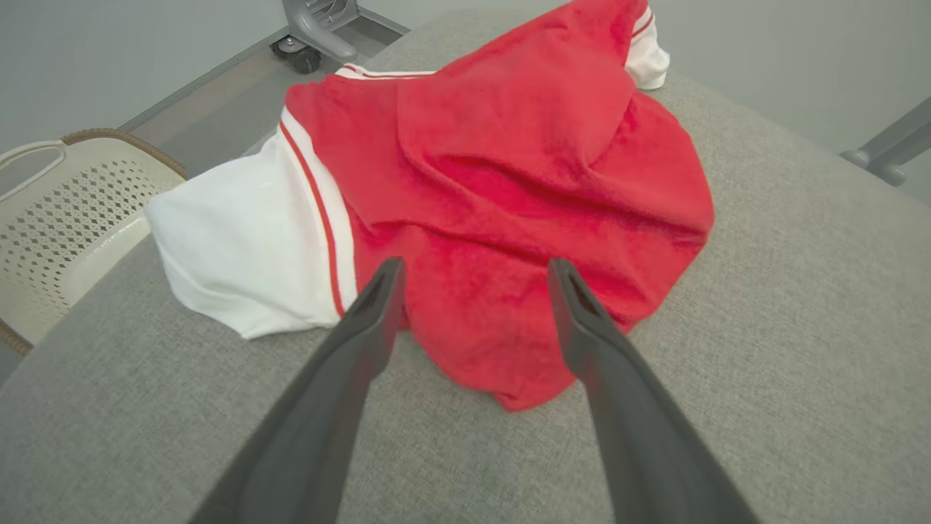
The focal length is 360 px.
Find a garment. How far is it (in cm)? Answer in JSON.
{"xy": [510, 167], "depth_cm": 15.4}
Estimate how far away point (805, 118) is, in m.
0.500
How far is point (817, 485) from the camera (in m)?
0.144
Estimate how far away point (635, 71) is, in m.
0.237
